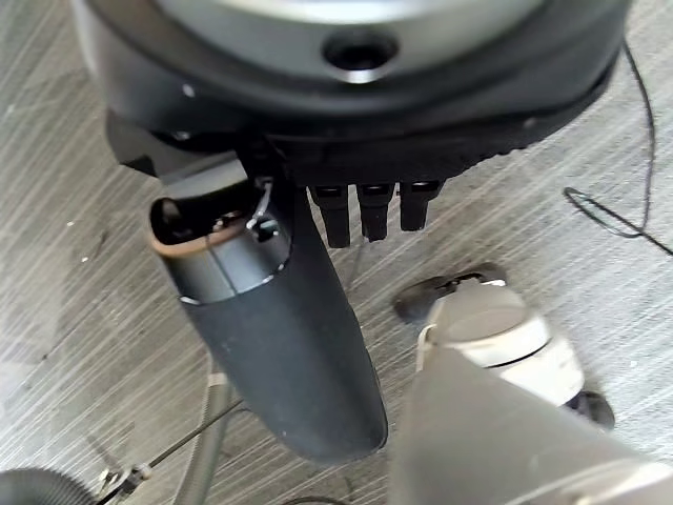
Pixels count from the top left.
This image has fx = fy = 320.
What distance is the surface at column 482, row 430 from the camera at?

Close to 140 millimetres.

What's the distance to the surface at column 89, row 249 from the camera position?

It's 923 millimetres away.

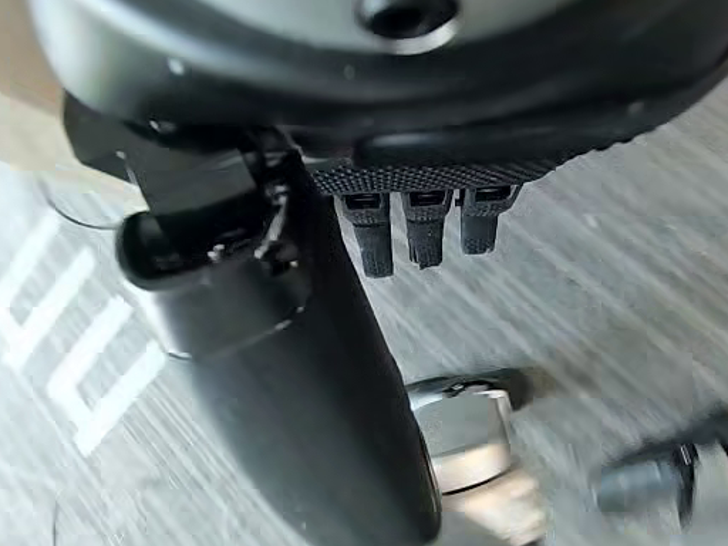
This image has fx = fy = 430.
What distance is the surface at column 219, row 186 from the camera at?

Close to 63 millimetres.

What's the distance to the surface at column 7, row 323 from the camera position?

It's 1090 millimetres away.

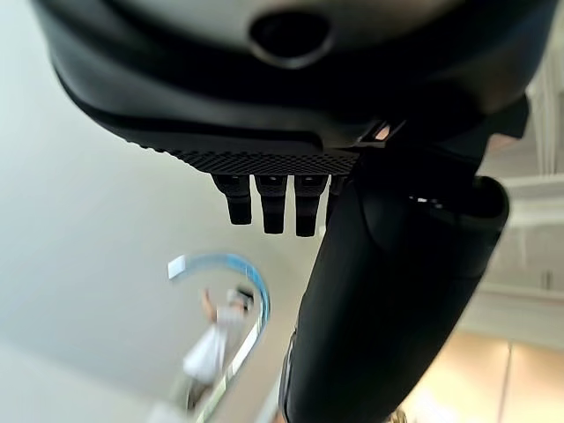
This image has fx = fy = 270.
What distance is the surface at column 266, row 204 from the camera at?

Close to 169 millimetres.

What's the distance to the surface at column 306, row 300 from the camera position?

It's 90 millimetres away.

